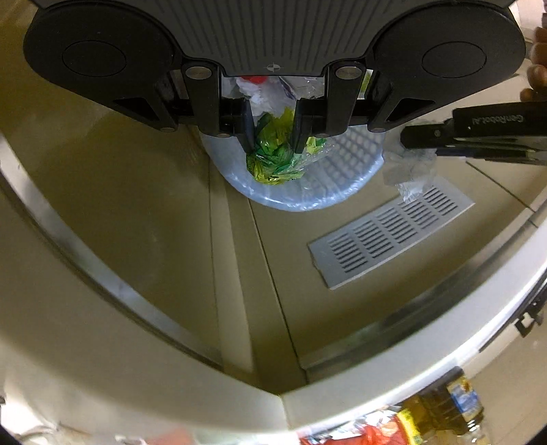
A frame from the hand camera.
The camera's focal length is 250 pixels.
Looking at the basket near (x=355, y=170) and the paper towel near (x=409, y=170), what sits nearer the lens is the paper towel.
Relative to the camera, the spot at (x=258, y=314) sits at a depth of 29 cm.
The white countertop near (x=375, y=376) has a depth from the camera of 17 cm.
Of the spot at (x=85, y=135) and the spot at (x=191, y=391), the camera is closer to the spot at (x=191, y=391).
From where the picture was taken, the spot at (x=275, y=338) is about 26 cm away.
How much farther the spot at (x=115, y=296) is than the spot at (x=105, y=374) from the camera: 5 cm.
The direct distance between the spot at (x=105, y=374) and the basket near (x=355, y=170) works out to 35 cm.
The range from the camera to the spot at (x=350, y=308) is 25 cm.
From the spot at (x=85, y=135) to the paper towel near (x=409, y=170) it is 24 cm.
